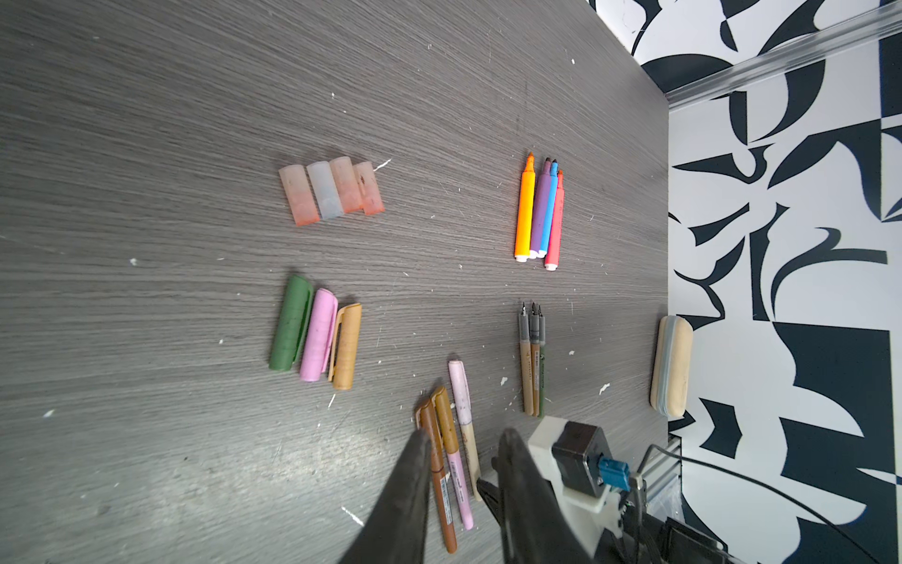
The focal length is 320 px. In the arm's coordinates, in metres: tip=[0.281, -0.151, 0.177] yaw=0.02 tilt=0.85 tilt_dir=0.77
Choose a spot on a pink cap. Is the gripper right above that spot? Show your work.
Pink cap: at (314, 361)
Spot straight below the gripper: (311, 365)
Error right in the picture ≈ 0.002 m
Error up in the picture ≈ 0.002 m
Picture right, in the arm's axes = (cos(yaw), sin(yaw)) = (cos(0.02), sin(0.02)) = (1.000, 0.020)
Picture up, in the arm's axes = (-sin(yaw), cos(yaw)) = (-0.020, 1.000)
Move = error right × picture right + error up × picture up = 0.002 × (1.000, 0.020) + 0.002 × (-0.020, 1.000) = (0.002, 0.002) m
New position = tip + move = (0.281, -0.151) + (0.002, 0.002) = (0.283, -0.149) m
Length of the move = √(0.002² + 0.002²) = 0.003 m
Lined up (within 0.02 m)? 0.003 < 0.02, so yes
